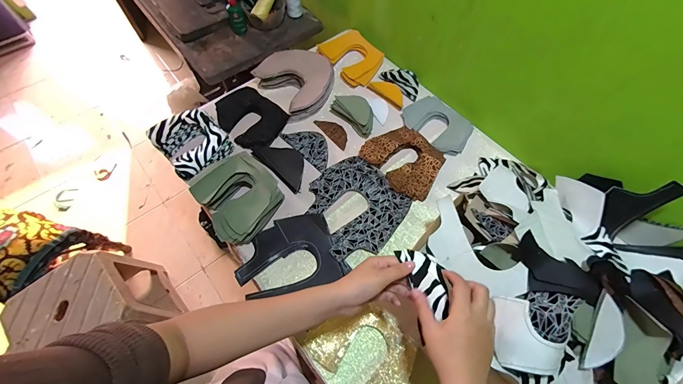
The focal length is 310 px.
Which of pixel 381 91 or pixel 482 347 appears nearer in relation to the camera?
pixel 482 347

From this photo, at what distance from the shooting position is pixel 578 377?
40.9 cm

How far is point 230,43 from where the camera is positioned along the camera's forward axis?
89.5 cm

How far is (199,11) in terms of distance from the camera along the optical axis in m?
0.894

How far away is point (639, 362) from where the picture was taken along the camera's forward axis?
400 mm

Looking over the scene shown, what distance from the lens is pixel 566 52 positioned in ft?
1.646

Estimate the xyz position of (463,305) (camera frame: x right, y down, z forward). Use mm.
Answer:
(141, 132, 358)

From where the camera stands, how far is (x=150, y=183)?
4.851 feet

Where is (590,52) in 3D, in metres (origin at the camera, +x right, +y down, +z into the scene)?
(0.381, -0.214, 0.474)

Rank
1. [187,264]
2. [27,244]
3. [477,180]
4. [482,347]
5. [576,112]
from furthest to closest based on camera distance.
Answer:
[187,264]
[27,244]
[477,180]
[576,112]
[482,347]

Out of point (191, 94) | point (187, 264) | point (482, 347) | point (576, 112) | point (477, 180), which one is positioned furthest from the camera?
point (191, 94)

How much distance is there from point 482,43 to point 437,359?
57.6 centimetres

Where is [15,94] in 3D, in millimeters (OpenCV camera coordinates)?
(-1853, -556, 1759)

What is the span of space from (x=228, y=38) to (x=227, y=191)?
20.38 inches

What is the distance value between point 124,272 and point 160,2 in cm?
93.0

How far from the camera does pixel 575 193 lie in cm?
56.7

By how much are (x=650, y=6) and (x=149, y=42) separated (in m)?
2.258

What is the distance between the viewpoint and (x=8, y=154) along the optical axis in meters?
1.534

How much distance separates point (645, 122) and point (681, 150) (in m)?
0.059

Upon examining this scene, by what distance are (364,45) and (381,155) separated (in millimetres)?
340

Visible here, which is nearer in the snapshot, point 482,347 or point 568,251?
point 482,347

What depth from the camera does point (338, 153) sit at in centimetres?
70.1

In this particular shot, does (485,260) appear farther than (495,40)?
No
